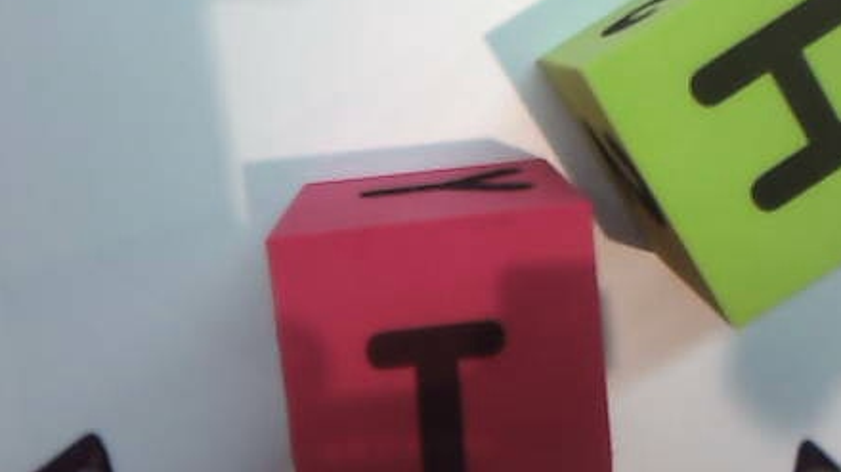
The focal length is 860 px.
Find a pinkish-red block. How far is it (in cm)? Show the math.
Position in the image: (436, 308)
Opposite edges: (284, 371), (601, 334)
Size in pixels = √((601 − 284)² + (371 − 334)²) = 319 px
Real size ≈ 4.9 cm
Depth = focal length × real size / size in pixels = 860 × 4.9 / 319 = 13.2 cm
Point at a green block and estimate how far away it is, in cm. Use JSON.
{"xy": [773, 107], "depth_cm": 13.7}
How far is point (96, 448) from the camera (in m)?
0.09
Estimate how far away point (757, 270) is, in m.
0.14
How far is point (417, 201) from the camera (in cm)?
14.7
